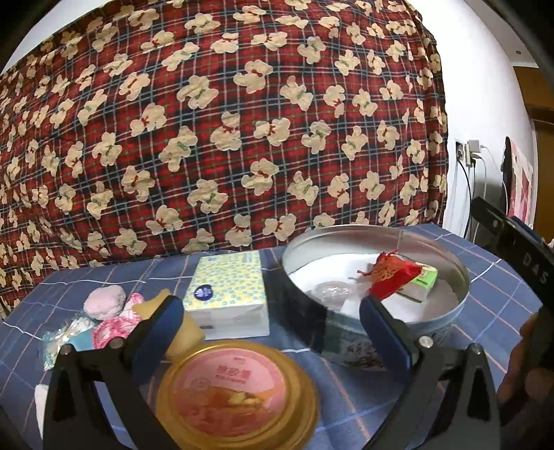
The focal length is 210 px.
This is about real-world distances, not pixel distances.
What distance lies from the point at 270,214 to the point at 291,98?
9.93 inches

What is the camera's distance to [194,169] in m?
0.37

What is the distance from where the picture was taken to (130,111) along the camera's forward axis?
28.7cm

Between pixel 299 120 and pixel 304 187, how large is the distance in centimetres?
14.6

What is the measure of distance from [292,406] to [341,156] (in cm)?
47.1

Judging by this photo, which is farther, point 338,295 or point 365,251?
point 365,251

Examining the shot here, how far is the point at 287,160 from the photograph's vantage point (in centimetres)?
40.8

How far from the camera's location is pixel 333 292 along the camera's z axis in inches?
8.98

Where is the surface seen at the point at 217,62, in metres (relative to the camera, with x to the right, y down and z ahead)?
(-0.103, -0.334, 0.293)

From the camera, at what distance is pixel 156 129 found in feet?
1.03

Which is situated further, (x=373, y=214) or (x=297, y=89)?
(x=373, y=214)

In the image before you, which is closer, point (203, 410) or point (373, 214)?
point (203, 410)

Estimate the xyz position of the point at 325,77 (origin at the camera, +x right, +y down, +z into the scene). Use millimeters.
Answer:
(122, -353, 360)

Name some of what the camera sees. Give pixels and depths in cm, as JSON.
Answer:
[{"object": "gold lid", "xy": [237, 395], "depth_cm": 10.7}, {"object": "red pouch", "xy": [391, 277], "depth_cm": 23.0}, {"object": "round tin", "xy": [312, 325], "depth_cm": 18.8}, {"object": "pink fluffy ball", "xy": [106, 303], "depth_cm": 22.7}, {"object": "pink patterned cloth", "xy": [118, 327], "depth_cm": 15.3}, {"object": "tissue pack", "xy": [229, 294], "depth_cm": 21.6}]

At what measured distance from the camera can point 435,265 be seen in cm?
27.4

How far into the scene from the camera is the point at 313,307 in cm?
17.9

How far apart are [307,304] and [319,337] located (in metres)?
0.04

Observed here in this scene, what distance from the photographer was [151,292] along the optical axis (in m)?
0.30
